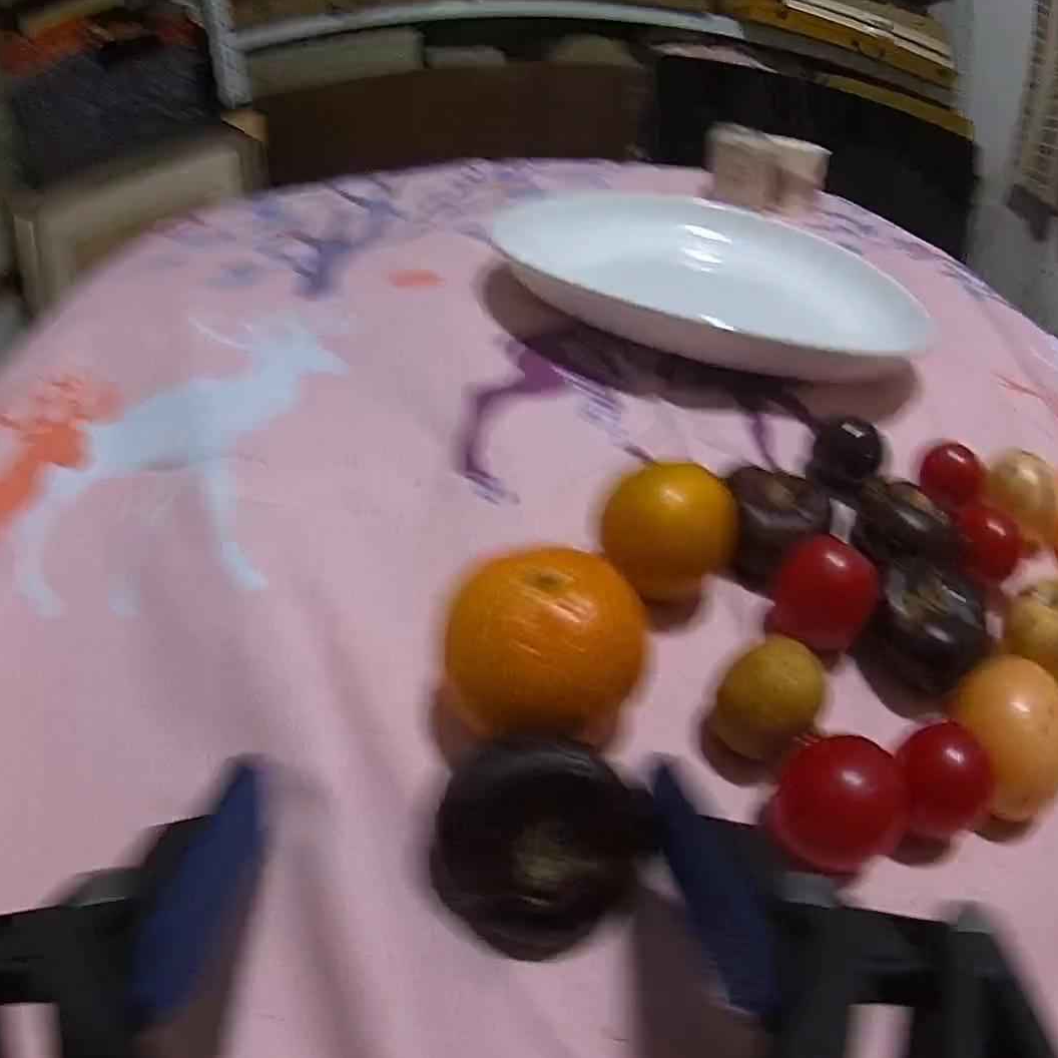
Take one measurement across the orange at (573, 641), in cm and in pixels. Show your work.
Real span ~ 4.2 cm
Opposite edges: (444, 635), (645, 645)
Span in the image = sqrt((645 - 444)**2 + (645 - 635)**2) = 201 px
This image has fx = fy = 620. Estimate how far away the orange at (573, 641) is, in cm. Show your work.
Depth = focal length * real span / span in the image = 620 * 4.2 / 201 = 13.0 cm
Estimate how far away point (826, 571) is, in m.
0.14
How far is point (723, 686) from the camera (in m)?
0.13
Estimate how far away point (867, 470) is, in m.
0.18
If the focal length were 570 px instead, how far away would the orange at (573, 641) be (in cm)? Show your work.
Depth = focal length * real span / span in the image = 570 * 4.2 / 201 = 11.9 cm
